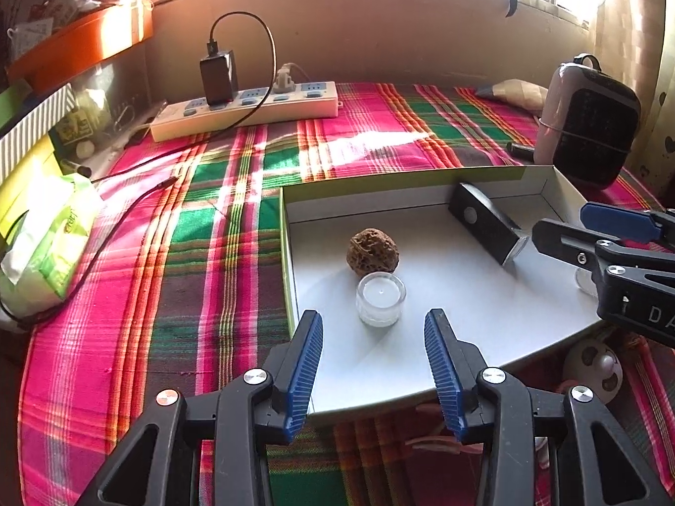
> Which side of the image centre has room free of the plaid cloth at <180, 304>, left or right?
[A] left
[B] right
B
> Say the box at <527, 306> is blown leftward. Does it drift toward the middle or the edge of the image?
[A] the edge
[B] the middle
B
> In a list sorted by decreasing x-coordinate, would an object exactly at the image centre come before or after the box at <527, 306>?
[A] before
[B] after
B
